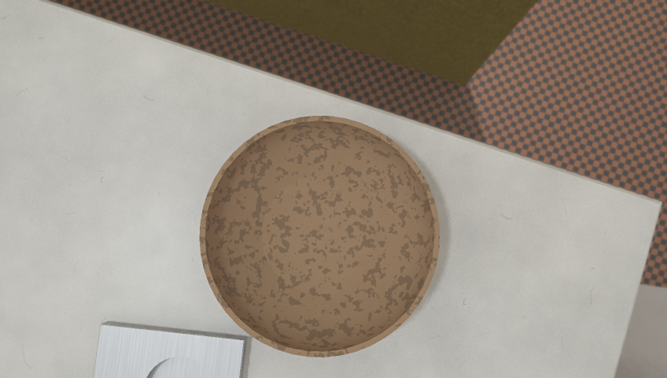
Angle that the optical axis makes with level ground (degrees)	85°
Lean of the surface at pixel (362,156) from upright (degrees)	48°
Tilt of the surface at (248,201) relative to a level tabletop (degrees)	34°
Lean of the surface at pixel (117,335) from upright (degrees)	90°
